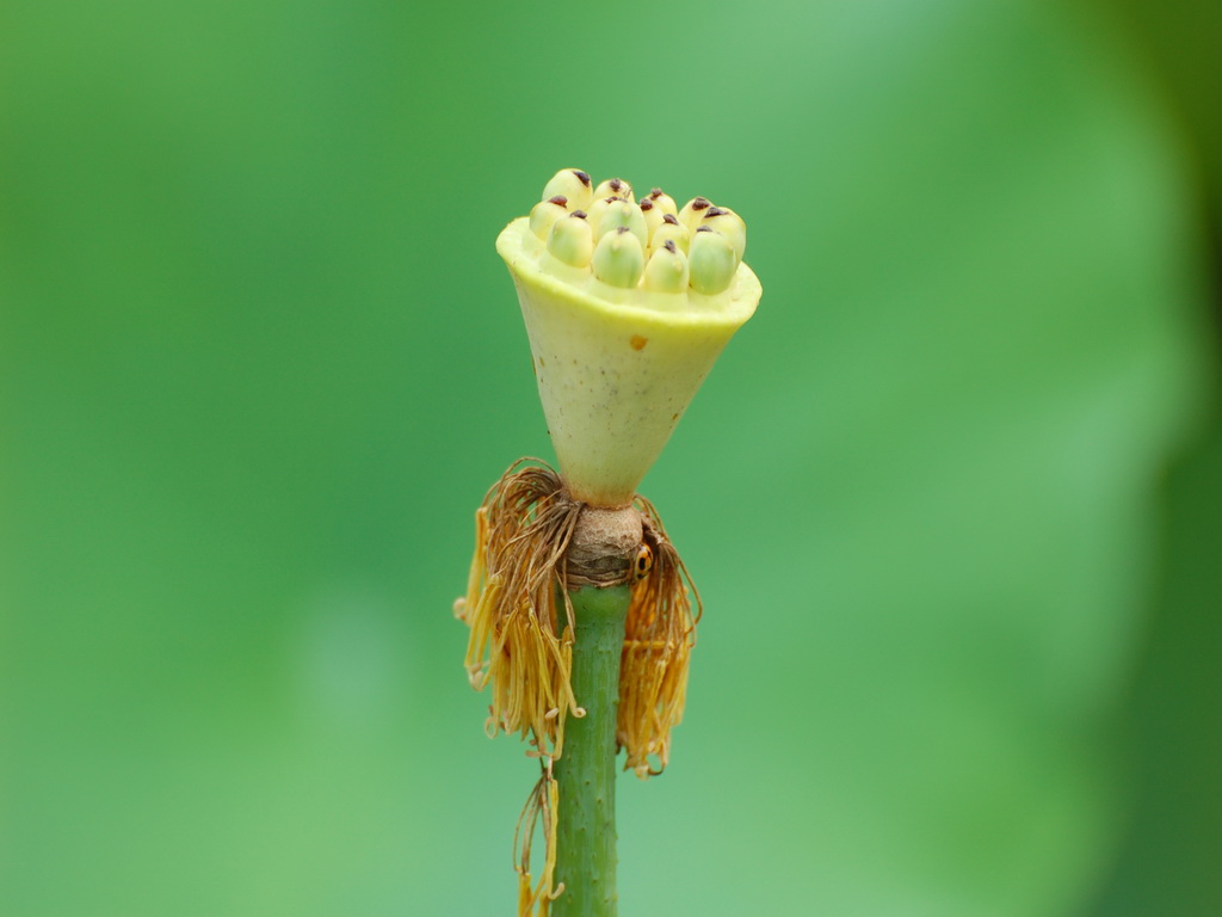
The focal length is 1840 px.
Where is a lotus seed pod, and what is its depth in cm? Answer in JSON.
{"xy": [621, 339], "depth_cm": 26.3}
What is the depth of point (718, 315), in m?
0.266
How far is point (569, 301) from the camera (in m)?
0.260
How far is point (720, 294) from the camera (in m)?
0.269
